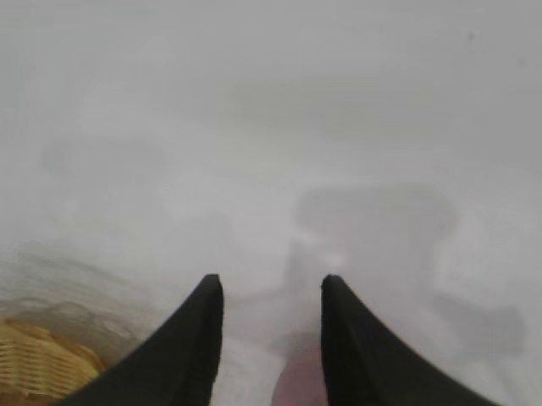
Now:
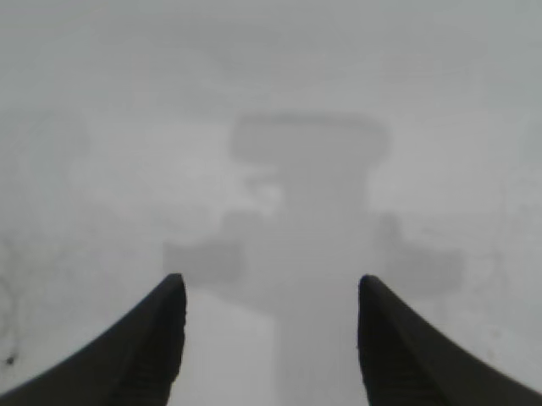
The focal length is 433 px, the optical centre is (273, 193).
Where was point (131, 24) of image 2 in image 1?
[377, 169]
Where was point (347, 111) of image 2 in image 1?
out of view
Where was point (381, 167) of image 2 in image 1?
out of view
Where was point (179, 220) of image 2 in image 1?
hidden
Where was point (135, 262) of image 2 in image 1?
out of view
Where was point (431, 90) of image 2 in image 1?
out of view
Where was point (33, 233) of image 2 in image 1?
[235, 353]
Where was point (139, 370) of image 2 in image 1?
on the gripper
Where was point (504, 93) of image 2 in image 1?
out of view
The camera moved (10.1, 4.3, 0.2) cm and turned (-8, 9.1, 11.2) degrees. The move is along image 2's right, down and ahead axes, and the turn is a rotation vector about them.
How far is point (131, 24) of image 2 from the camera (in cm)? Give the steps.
Match in image 1: (377, 169)
Lens distortion: small
With the camera's turn undone = (377, 169) rotated by (8, -9.1, -11.2) degrees = (296, 96)
Parallax in x = 296 - 131 = 165 px
Pixels from centre = 296 - 273 = 23 px
Depth = (focal length × move right - pixels from centre × move ahead) / parallax = (433 × 10.1 - 23 × 0.2) / 165 = (4373.3 - 4.6) / 165 = 4368.7 / 165 = 26.5 cm
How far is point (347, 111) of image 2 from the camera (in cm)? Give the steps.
Match in image 1: out of view, so can't triangulate
Depth ≈ 25.9 cm
